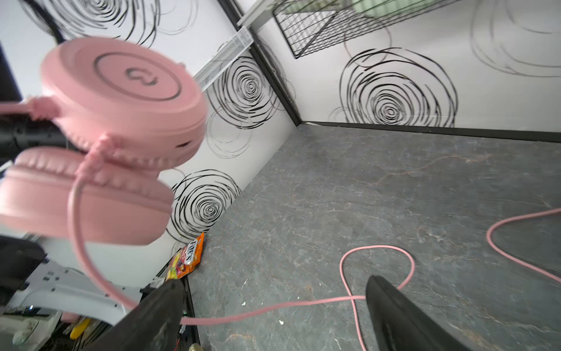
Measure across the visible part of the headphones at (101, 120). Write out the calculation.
Actual size ≈ 14.4 cm
Endpoints: (89, 241), (110, 38)
Size in pixels = sqrt((110 - 89)^2 + (241 - 38)^2) = 204 px
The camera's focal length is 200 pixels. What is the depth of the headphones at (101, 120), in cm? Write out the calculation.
Distance = focal length * actual size / size in pixels = 200 * 14.4 / 204 = 14.1 cm
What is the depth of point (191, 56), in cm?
67.9
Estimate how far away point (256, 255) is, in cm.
54.3
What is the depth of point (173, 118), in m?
0.139
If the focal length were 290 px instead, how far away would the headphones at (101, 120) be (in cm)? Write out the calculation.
Distance = focal length * actual size / size in pixels = 290 * 14.4 / 204 = 20.5 cm
